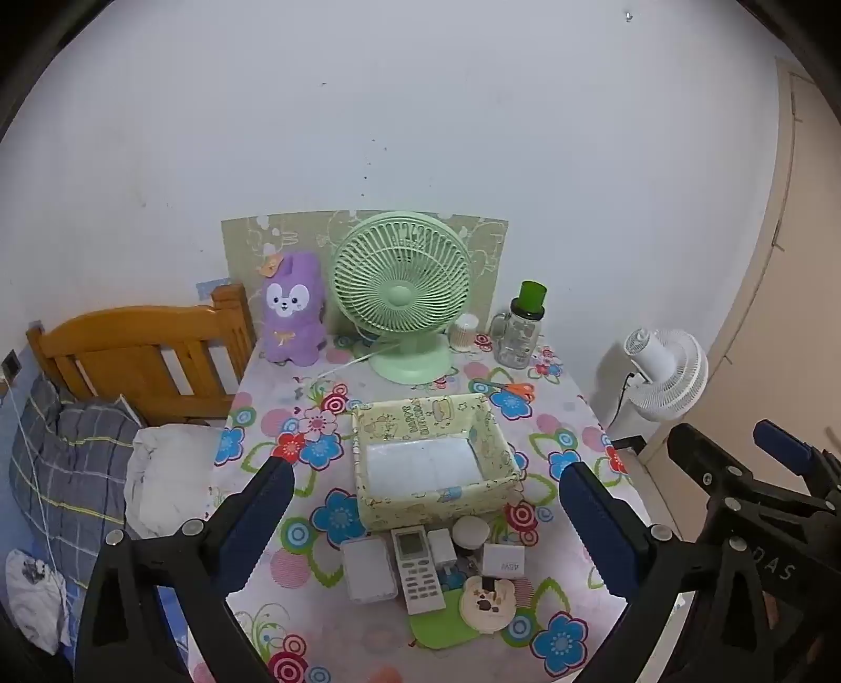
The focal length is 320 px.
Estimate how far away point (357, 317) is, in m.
0.505
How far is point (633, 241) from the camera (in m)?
0.669
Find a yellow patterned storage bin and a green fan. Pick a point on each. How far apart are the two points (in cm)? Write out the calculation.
Yellow patterned storage bin: at (465, 416), depth ≈ 49.0 cm
Green fan: at (401, 269), depth ≈ 41.8 cm
Offset across the image ≈ 22.7 cm
Depth offset = 49.0 − 41.8 = 7.2 cm
Straight-line distance = √(offset across the image² + depth offset²) = √(22.7² + 7.2²) = 23.8 cm
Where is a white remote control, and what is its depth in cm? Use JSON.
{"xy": [421, 589], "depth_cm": 32.1}
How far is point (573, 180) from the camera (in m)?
0.554
